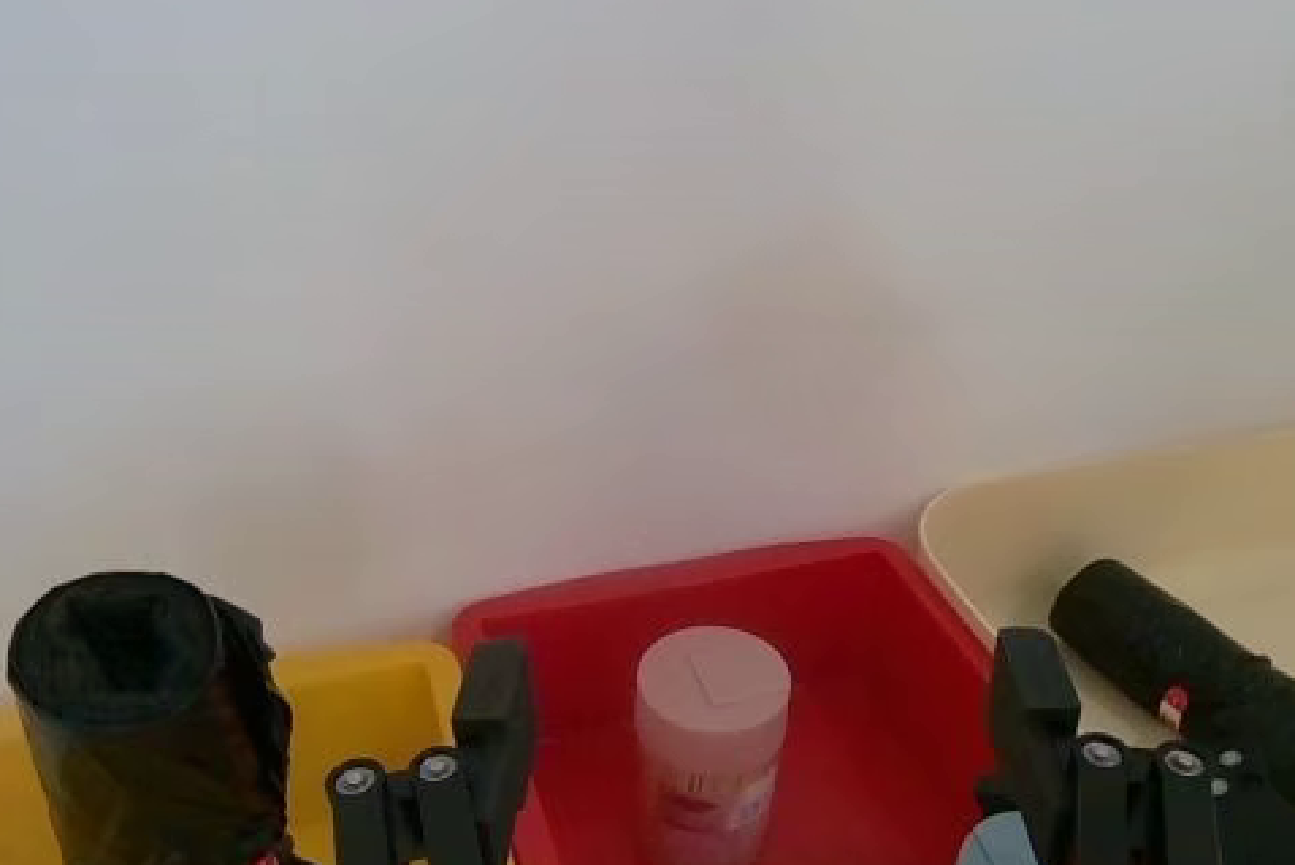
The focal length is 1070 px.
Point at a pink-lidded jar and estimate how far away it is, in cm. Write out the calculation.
Pixel: (713, 684)
Opposite edges: (642, 750), (777, 762)
Apparent size = sqrt((777 - 642)^2 + (762 - 750)^2) = 136 px
Actual size: about 4.5 cm
Depth = focal length * actual size / apparent size = 1070 * 4.5 / 136 = 35.4 cm
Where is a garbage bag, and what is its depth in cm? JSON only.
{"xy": [153, 709], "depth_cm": 21.8}
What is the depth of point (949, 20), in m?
0.346
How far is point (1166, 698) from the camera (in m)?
0.464
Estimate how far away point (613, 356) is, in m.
0.359
